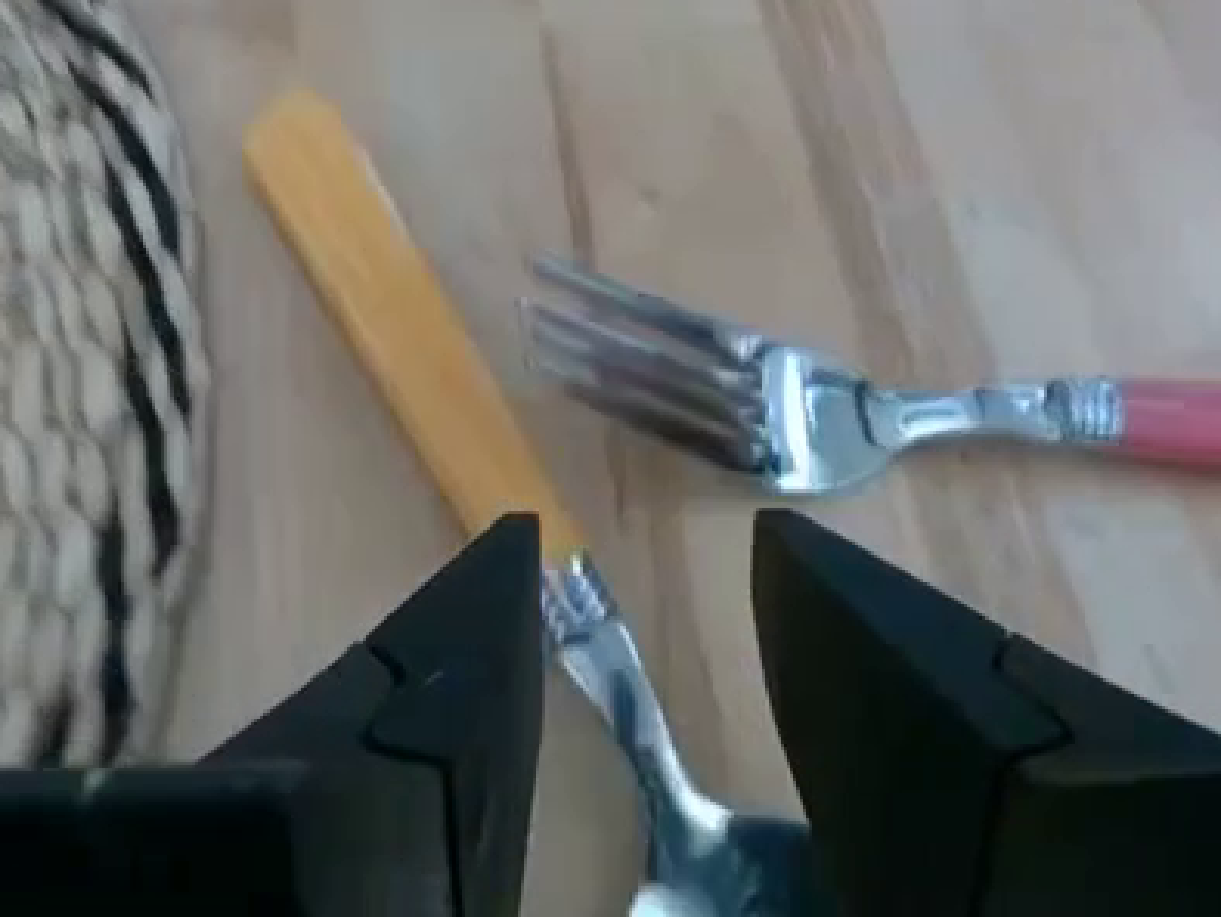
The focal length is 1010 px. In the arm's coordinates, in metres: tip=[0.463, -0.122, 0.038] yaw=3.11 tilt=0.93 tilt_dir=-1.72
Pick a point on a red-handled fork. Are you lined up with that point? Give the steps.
Red-handled fork: pixel (680, 373)
Spot straight below the gripper: (584, 643)
Error right in the picture ≈ 0.015 m
Error up in the picture ≈ 0.041 m
Picture right, in the arm's axes = (cos(yaw), sin(yaw)) = (cos(3.11), sin(3.11)) = (-1.000, 0.032)
Picture up, in the arm's axes = (-sin(yaw), cos(yaw)) = (-0.032, -1.000)
Move = error right * picture right + error up * picture up = 0.015 * (-1.000, 0.032) + 0.041 * (-0.032, -1.000) = (-0.016, -0.041) m
New position = tip + move = (0.463, -0.122) + (-0.016, -0.041) = (0.447, -0.163) m
Distance to move = sqrt((-0.016)^2 + (-0.041)^2) = 0.044 m
Lined up (within 0.02 m)? 0.044 >= 0.02, so no
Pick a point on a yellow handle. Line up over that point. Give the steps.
Yellow handle: pixel (314, 178)
Spot straight below the gripper: (584, 643)
Error right in the picture ≈ -0.046 m
Error up in the picture ≈ 0.076 m
Picture right, in the arm's axes = (cos(yaw), sin(yaw)) = (cos(3.11), sin(3.11)) = (-1.000, 0.032)
Picture up, in the arm's axes = (-sin(yaw), cos(yaw)) = (-0.032, -1.000)
Move = error right * picture right + error up * picture up = -0.046 * (-1.000, 0.032) + 0.076 * (-0.032, -1.000) = (0.044, -0.077) m
New position = tip + move = (0.463, -0.122) + (0.044, -0.077) = (0.507, -0.199) m
Distance to move = sqrt(0.044^2 + (-0.077)^2) = 0.089 m
Lined up already (within 0.02 m)? 0.089 >= 0.02, so no
